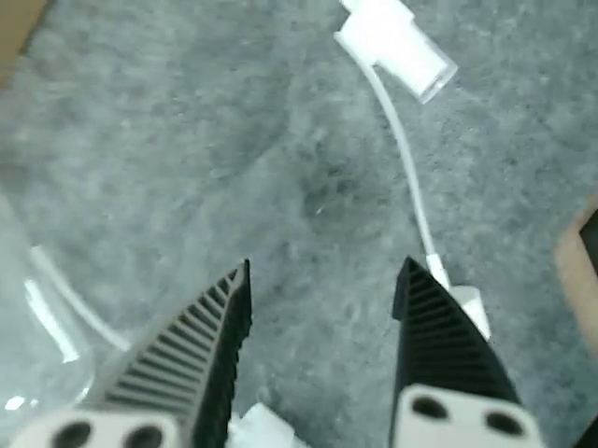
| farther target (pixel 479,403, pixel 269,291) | pixel 269,291 |
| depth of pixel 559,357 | 16.5 cm |
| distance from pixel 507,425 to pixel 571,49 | 16.3 cm |
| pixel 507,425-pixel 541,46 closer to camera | pixel 507,425 |
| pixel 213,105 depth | 18.3 cm |
